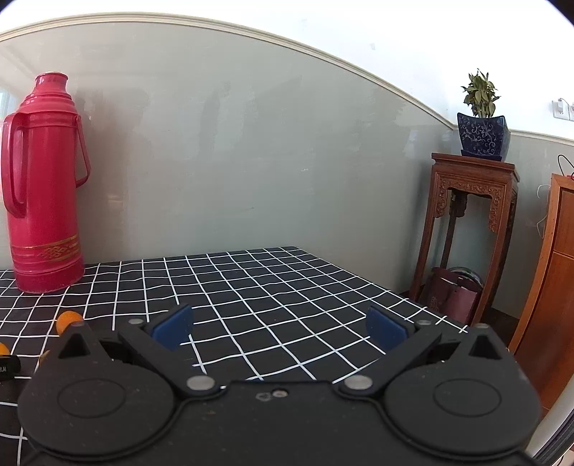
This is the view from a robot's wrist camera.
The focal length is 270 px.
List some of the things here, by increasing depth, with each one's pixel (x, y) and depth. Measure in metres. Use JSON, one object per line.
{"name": "orange fruit", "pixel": [67, 318], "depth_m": 0.212}
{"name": "blue flower pot", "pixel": [487, 138], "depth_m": 0.640}
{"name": "green potted plant", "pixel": [482, 135], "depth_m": 0.654}
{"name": "dark red bag", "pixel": [447, 293], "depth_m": 0.771}

